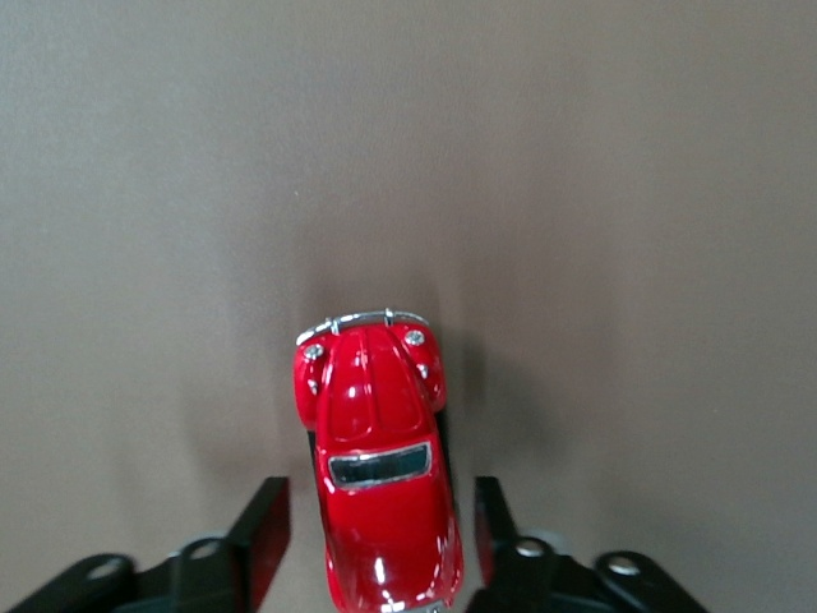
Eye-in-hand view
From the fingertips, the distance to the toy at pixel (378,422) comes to 4.1 centimetres.
